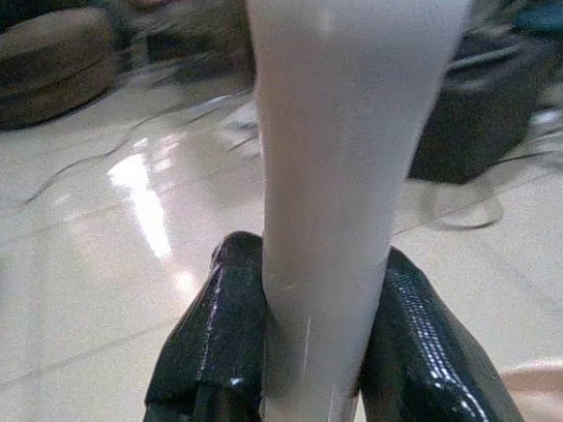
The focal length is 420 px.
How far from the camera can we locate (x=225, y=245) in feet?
0.272

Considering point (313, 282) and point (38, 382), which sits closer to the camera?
point (313, 282)

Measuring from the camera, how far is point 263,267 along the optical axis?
0.071 m

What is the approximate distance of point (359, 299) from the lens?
0.066 meters

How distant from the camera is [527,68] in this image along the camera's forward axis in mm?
1062

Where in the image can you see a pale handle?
(338,123)

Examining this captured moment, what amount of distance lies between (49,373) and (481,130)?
3.741ft

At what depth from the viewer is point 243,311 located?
62mm

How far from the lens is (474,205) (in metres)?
1.103

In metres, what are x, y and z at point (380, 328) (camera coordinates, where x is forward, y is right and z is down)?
(0.064, 0.015, 0.018)

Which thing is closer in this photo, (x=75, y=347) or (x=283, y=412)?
(x=283, y=412)

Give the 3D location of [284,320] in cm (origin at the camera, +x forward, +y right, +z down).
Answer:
(6.9, 0.0, 1.8)

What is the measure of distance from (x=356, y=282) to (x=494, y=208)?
1154 mm

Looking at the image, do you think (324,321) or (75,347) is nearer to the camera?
(324,321)

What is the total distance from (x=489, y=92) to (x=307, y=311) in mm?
1072

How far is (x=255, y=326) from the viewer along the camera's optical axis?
0.060 meters

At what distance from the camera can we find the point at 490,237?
3.330 ft
